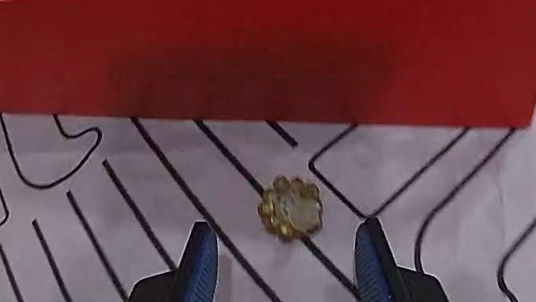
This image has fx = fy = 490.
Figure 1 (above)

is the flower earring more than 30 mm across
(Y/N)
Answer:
N
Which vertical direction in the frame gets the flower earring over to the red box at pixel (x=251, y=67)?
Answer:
up
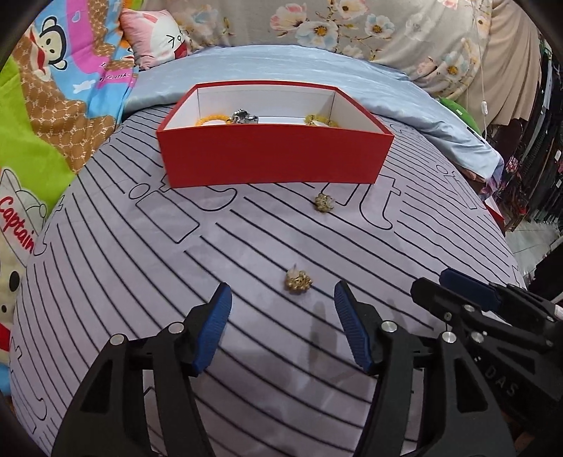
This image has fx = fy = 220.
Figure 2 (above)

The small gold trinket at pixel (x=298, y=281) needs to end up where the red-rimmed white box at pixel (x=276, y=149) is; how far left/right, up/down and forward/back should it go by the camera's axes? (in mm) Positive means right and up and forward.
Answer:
-16, 107, 35
